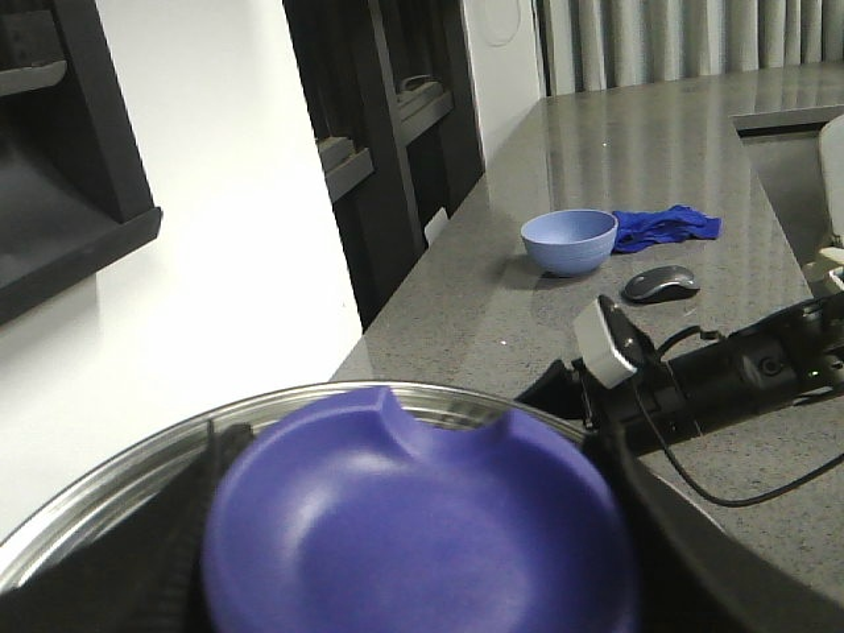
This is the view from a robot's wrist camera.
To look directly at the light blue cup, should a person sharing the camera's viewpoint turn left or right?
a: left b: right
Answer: b
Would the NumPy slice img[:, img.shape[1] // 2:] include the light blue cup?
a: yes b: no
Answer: a
